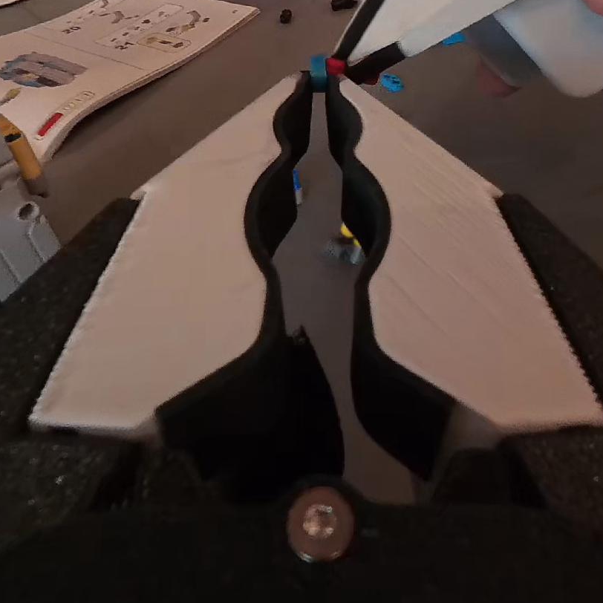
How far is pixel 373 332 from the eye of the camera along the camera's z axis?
0.077 m

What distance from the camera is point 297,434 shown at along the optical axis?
0.203 meters

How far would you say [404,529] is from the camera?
5.8 centimetres

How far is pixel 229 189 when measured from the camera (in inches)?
3.75

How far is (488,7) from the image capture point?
128mm

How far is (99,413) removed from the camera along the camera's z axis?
0.071 m

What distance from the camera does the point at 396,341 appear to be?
7.6 cm

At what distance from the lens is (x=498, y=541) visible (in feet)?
0.188
